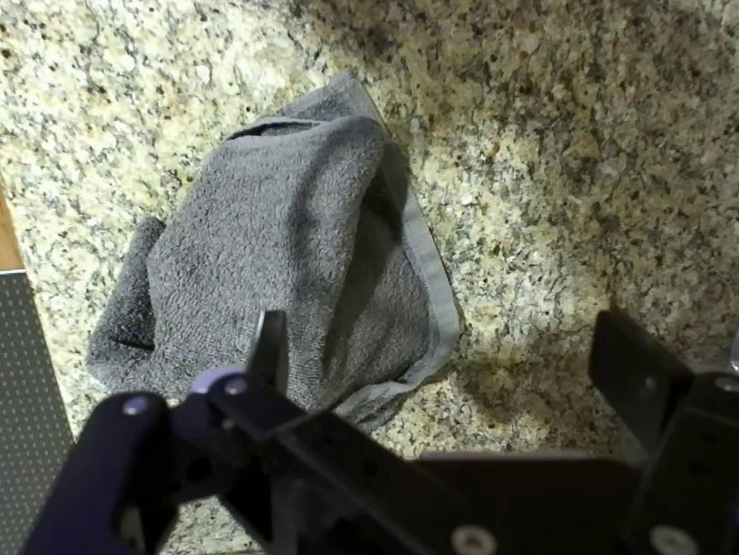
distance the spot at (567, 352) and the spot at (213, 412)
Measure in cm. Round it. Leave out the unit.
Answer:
48
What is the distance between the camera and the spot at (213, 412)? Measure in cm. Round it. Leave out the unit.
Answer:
11
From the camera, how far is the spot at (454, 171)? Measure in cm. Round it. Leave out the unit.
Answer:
47
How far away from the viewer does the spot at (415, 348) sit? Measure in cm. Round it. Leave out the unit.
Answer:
46
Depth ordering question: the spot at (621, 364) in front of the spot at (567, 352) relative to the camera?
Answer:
yep
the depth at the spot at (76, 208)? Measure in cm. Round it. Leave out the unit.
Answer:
45
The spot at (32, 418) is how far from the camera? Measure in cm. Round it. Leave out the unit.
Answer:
153
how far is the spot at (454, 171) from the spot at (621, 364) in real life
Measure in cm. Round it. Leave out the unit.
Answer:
34
